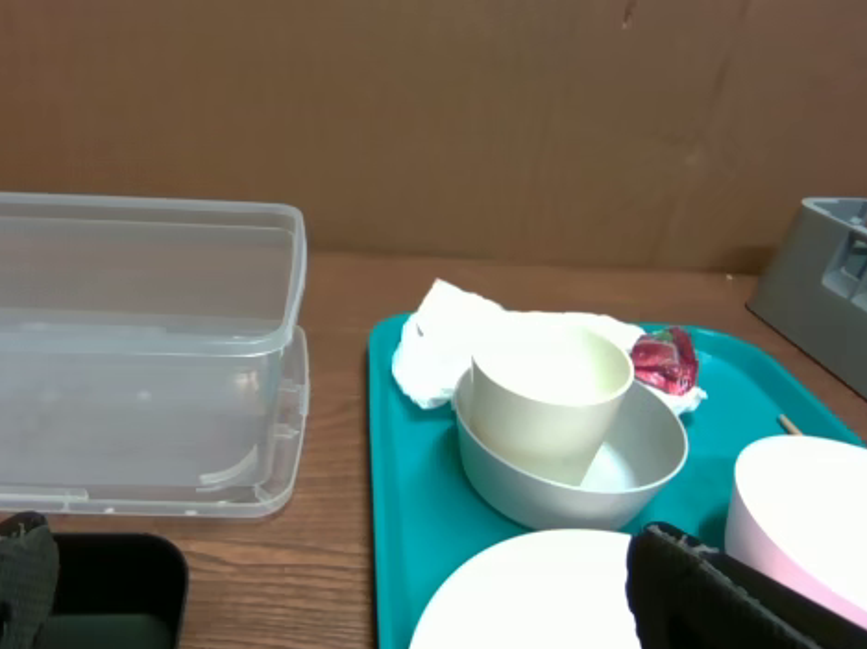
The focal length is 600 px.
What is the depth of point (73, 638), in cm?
24.3
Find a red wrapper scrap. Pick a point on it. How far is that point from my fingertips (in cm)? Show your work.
Where the fingertips would meet: pixel (340, 546), depth ≈ 9.5 cm
Red wrapper scrap: pixel (662, 354), depth ≈ 40.3 cm
Ahead = object depth − fingertip depth = 40.3 − 9.5 = 30.8 cm
Right of the fingertips ≈ 21.4 cm
Down from the fingertips ≈ -2.0 cm
Total distance = √(ahead² + right² + down²) = √(30.8² + 21.4² + (-2.0)²) = 37.6 cm
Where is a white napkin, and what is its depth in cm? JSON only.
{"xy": [451, 317], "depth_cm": 44.8}
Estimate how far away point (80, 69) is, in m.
0.541
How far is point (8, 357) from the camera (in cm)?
26.5
